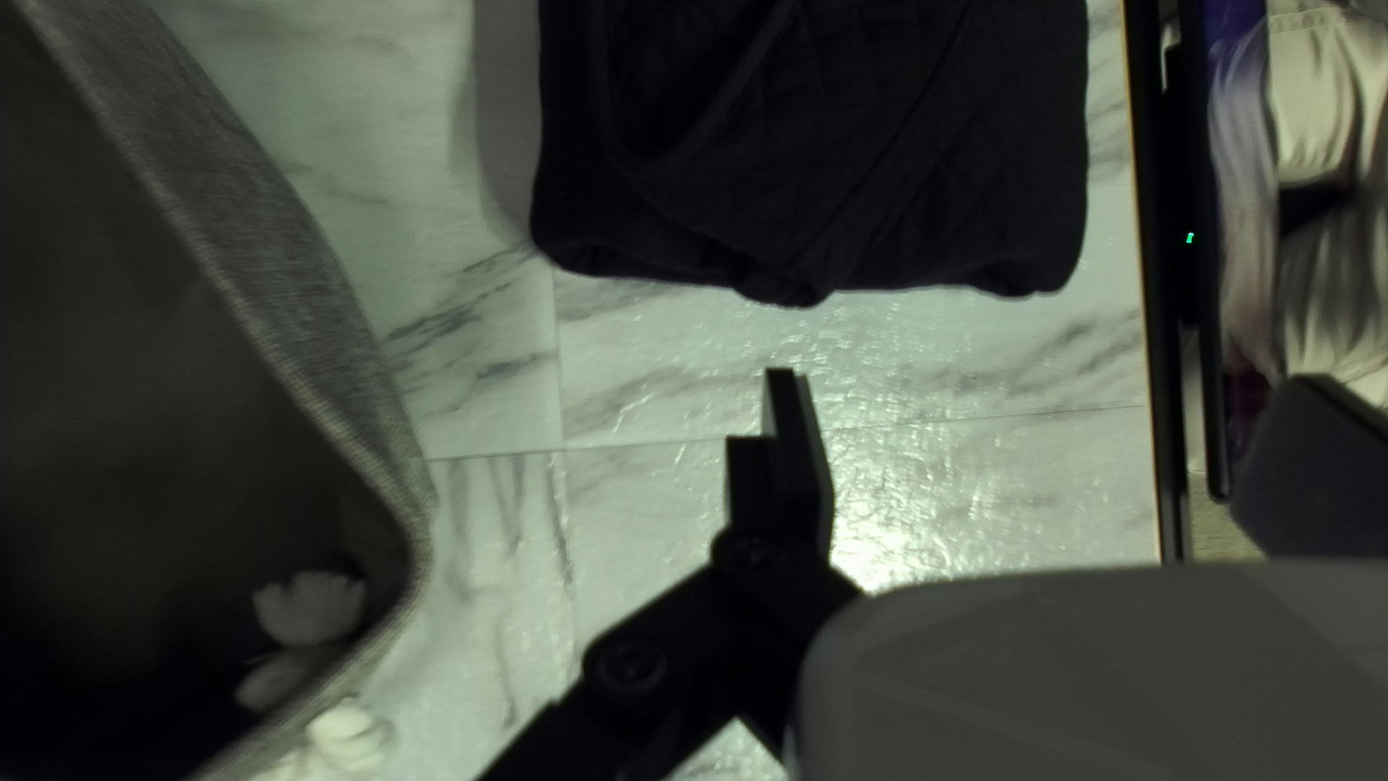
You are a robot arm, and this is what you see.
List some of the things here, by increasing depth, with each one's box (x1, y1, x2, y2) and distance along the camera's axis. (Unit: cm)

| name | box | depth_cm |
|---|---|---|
| black quilted fabric | [531, 0, 1087, 307] | 25.7 |
| gray fabric basket | [0, 0, 437, 781] | 30.0 |
| black flat monitor | [1167, 0, 1388, 500] | 42.6 |

